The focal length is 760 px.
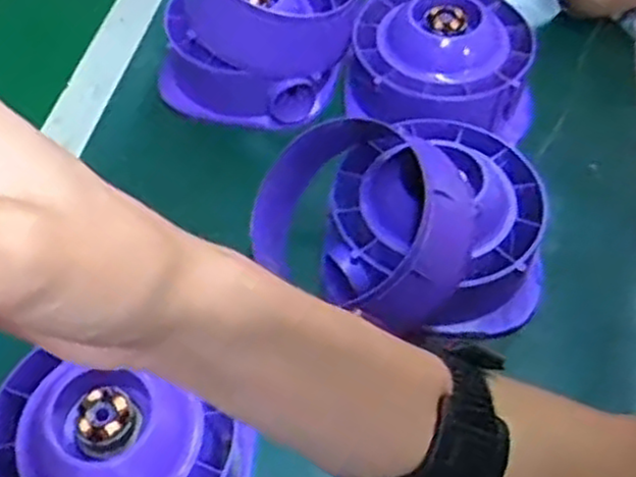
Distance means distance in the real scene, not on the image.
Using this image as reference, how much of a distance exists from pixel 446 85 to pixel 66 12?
694 millimetres

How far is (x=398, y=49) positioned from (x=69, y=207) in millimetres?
398

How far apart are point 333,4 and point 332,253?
8.89 inches

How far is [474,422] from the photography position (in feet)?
0.932

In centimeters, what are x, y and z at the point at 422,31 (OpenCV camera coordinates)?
(7.2, -14.5, 52.8)

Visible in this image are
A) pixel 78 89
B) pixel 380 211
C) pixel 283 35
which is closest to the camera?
pixel 380 211

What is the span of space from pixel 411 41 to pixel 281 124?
0.365 feet

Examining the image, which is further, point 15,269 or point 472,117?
point 472,117

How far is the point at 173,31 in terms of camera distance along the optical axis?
1.811ft

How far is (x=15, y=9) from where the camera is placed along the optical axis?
99.6cm

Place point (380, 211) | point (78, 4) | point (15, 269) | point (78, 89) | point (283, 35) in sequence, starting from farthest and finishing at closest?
point (78, 4) → point (78, 89) → point (283, 35) → point (380, 211) → point (15, 269)

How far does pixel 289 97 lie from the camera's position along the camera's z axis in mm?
552

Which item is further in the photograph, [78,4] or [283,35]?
[78,4]

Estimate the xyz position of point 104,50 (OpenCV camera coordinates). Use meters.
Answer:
(-0.177, -0.156, 0.613)

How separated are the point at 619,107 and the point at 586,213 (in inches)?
3.33

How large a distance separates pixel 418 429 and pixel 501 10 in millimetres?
388

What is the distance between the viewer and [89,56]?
60.5 centimetres

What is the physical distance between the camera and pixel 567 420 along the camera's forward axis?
323 millimetres

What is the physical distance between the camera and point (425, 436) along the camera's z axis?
10.84 inches

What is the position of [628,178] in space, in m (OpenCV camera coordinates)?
(0.220, -0.043, 0.549)

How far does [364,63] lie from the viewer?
1.777 feet

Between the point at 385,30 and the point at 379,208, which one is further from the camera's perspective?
the point at 385,30

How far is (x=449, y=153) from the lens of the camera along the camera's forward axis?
17.86 inches
